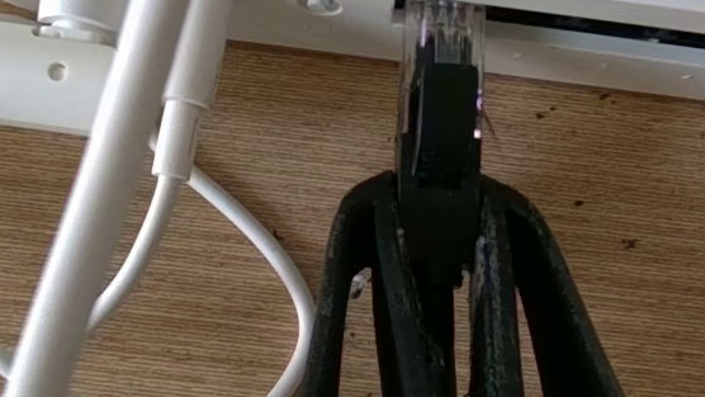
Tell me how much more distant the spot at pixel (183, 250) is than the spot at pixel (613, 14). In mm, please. 26
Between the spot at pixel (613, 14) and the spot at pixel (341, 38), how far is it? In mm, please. 47
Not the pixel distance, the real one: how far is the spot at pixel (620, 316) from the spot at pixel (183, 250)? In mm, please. 80
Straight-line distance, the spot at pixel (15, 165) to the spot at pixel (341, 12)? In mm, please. 67
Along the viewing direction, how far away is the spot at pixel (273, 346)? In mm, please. 147
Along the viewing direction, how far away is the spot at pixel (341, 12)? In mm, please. 136
